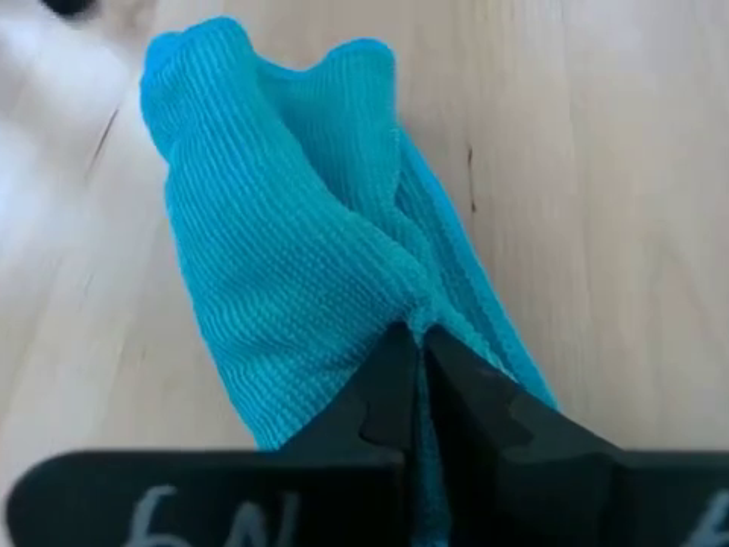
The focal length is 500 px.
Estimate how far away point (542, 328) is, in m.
0.100
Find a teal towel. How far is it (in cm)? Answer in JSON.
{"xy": [325, 251], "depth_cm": 10.0}
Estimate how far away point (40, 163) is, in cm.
21.1
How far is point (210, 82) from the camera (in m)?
0.113
